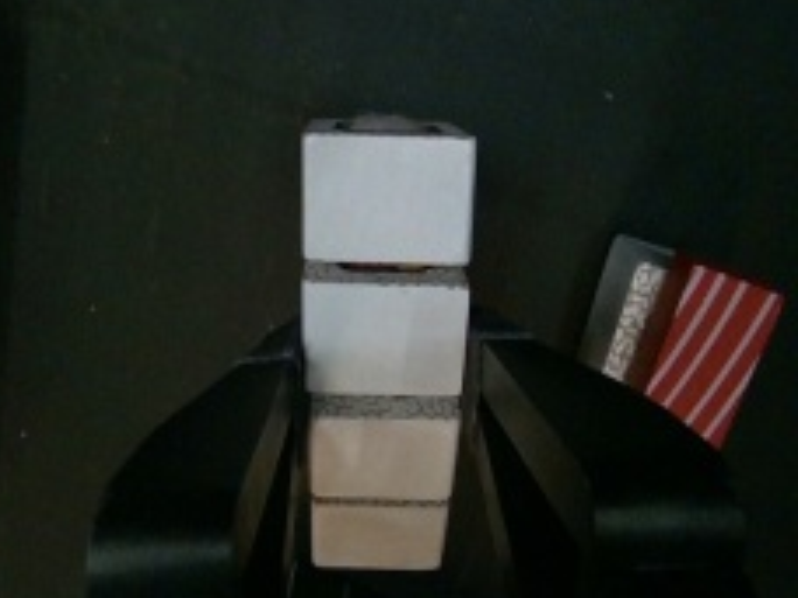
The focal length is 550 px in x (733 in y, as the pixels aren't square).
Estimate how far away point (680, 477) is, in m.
0.07
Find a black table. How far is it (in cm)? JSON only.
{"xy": [78, 138], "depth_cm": 18.3}
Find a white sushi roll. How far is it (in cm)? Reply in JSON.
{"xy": [390, 295], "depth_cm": 11.6}
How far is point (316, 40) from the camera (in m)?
0.17
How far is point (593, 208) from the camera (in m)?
0.17
